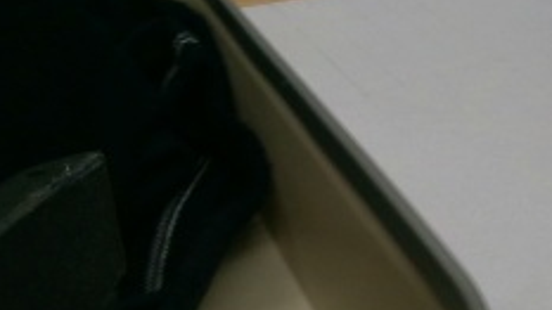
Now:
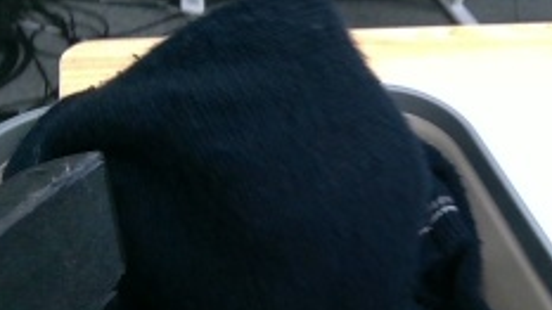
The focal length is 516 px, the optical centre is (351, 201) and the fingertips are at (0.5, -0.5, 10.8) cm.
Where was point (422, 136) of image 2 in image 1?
[175, 0]
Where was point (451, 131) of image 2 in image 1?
out of view
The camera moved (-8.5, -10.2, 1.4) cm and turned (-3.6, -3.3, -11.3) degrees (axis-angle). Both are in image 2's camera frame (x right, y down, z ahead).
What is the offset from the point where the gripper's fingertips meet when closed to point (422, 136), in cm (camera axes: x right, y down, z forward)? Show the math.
Same point in image 1: (175, 0)
Lens distortion: small
Corrected for the turn = (175, 0) rotated by (3.6, 3.3, 11.3) degrees = (249, -63)
Disparity in y = -63 - 136 = -199 px
Pixels from centre = -63 - 201 = -264 px
Depth = (focal length × move down - pixels from centre × move ahead) / disparity = (516 × (-10.2) - (-264) × 1.4) / (-199) = (-5263.2 - (-369.6)) / (-199) = -4893.6 / (-199) = 24.6 cm
Right of the camera = (x - centre x) × depth / focal length = (422 - 351) × 24.6 / 516 = 3.4 cm
Down from the camera = (y - centre y) × depth / focal length = (136 - 201) × 24.6 / 516 = -3.1 cm
From the fingertips = (right, down, depth) - fingertips = (3.4, -3.1, 24.6) - (0.5, -0.5, 10.8) = (2.9, -2.6, 13.8) cm
Would closing now pinch that exact spot? no
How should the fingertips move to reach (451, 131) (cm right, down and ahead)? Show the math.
Same point in image 1: out of view, so can't triangulate
Estimated depth ≈ 23.3 cm
Right of the camera = (x - centre x) × depth / focal length = (451 - 351) × 23.3 / 516 = 4.5 cm
Down from the camera = (y - centre y) × depth / focal length = (131 - 201) × 23.3 / 516 = -3.2 cm
From the fingertips = (right, down, depth) - fingertips = (4.5, -3.2, 23.3) - (0.5, -0.5, 10.8) = (4.0, -2.7, 12.5) cm
Would closing now pinch that exact spot? no
